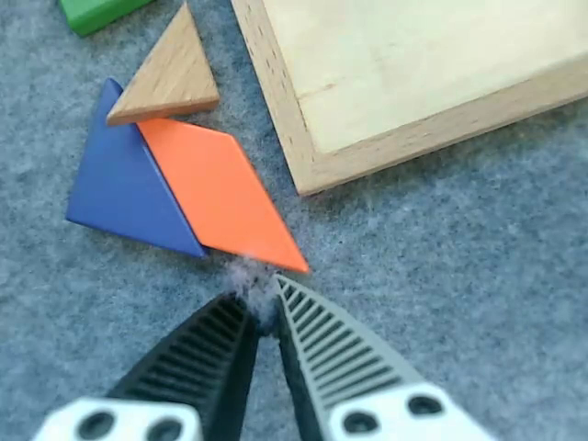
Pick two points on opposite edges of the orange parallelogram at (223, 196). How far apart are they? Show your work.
Actual span ≈ 2.5 cm
Opposite edges: (187, 217), (257, 177)
Span in the image = √((257 − 187)² + (217 − 177)²) = 81 px
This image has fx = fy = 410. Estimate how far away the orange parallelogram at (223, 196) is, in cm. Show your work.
Depth = focal length × actual span ÷ span in the image = 410 × 2.5 ÷ 81 = 12.7 cm
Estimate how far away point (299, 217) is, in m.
0.134
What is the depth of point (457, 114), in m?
0.122
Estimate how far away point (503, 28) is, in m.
0.129
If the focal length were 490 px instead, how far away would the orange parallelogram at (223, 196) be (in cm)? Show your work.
Depth = focal length × actual span ÷ span in the image = 490 × 2.5 ÷ 81 = 15.1 cm
